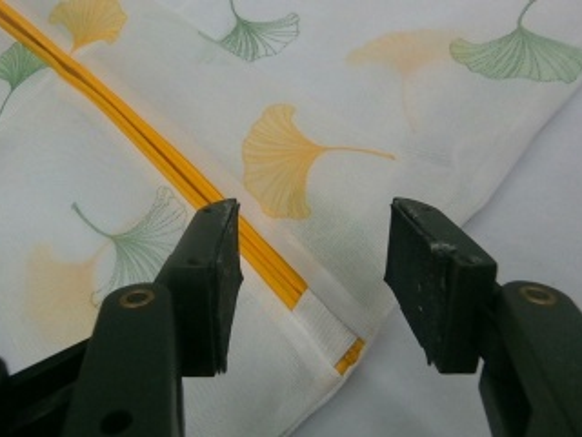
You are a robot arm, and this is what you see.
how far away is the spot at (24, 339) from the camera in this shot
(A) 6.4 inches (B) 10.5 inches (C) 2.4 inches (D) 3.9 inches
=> A
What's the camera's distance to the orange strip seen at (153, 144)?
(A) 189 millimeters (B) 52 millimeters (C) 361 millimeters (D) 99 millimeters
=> A
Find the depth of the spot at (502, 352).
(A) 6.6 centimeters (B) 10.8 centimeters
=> A
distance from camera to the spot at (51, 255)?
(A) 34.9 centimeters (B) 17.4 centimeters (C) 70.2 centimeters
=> B
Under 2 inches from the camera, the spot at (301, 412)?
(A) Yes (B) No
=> B
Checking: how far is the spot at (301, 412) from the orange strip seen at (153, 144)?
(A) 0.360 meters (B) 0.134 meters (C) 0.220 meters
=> B
